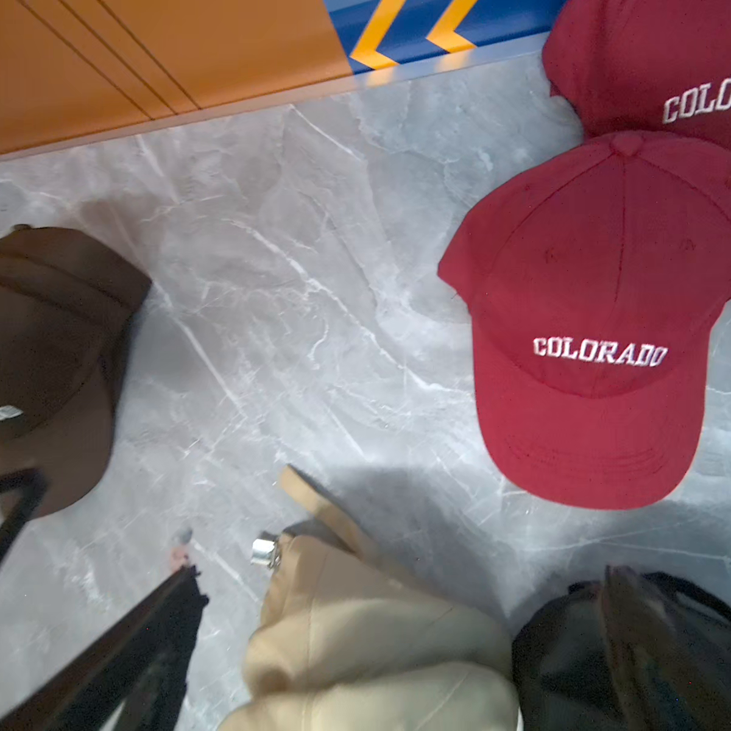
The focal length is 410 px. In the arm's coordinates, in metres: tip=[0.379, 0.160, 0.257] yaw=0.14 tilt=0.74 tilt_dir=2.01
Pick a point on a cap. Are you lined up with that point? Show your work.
Cap: pixel (598, 262)
Spot straight below the gripper: (482, 500)
Error right in the picture ≈ 0.077 m
Error up in the picture ≈ 0.130 m
Picture right, in the arm's axes = (cos(yaw), sin(yaw)) = (cos(0.14), sin(0.14)) = (0.990, 0.140)
Picture up, in the arm's axes = (-sin(yaw), cos(yaw)) = (-0.140, 0.990)
Move = error right · picture right + error up · picture up = 0.077 · (0.990, 0.140) + 0.130 · (-0.140, 0.990) = (0.058, 0.139) m
Target = tip + move = (0.379, 0.160) + (0.058, 0.139) = (0.437, 0.299) m
Length of the move = √(0.058² + 0.139²) = 0.151 m
Lined up (within 0.02 m)? 0.151 ≥ 0.02, so no
